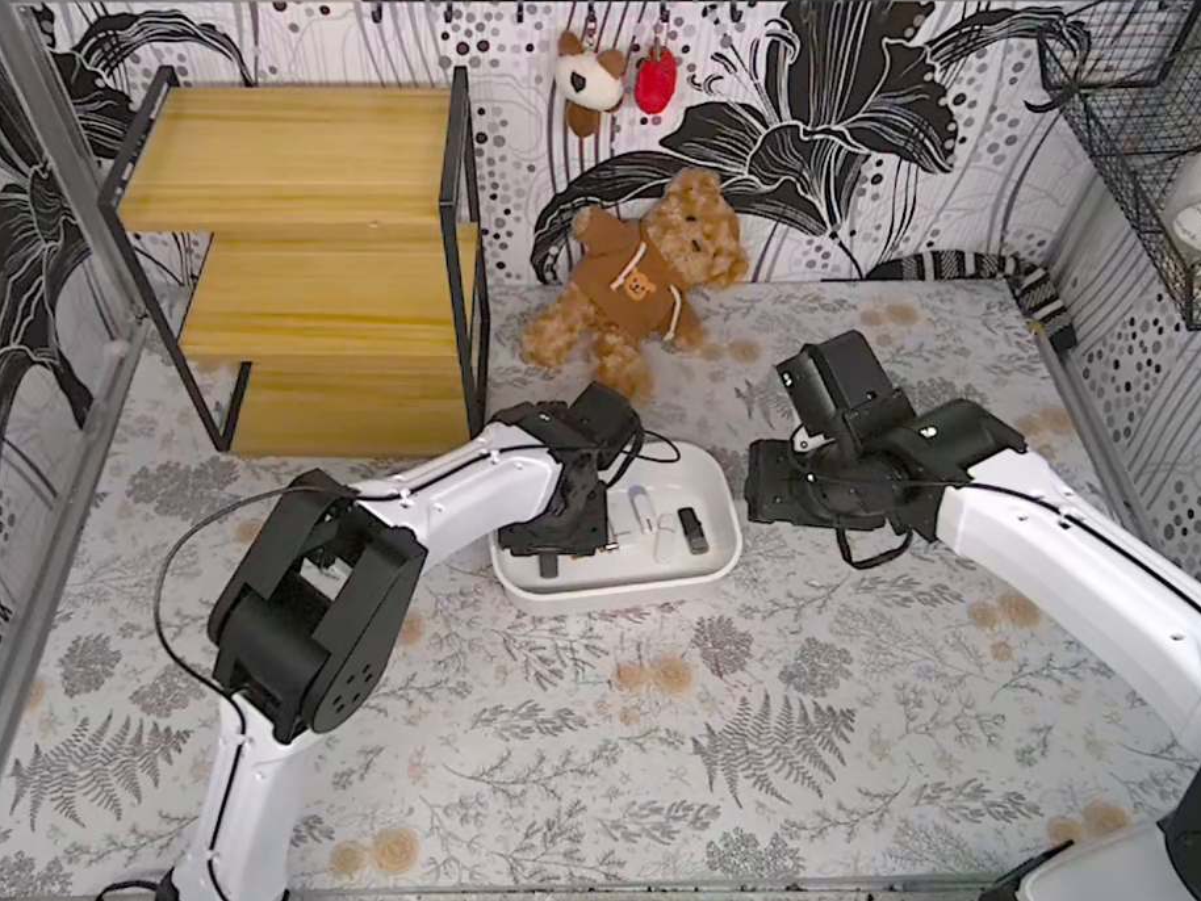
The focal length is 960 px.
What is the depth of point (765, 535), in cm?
101.1
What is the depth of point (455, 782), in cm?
85.3
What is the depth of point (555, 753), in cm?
86.7
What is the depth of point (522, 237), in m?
1.223
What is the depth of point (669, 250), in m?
1.116
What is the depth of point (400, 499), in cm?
58.7
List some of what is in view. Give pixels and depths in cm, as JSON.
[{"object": "striped fabric piece", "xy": [1033, 281], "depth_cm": 123.2}, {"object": "wooden shelf black metal frame", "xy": [339, 222], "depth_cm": 81.2}, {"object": "brown teddy bear", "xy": [632, 288], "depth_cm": 112.5}]
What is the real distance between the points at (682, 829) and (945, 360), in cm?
64.8
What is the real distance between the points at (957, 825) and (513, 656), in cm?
41.4
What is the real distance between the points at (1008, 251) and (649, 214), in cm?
47.9
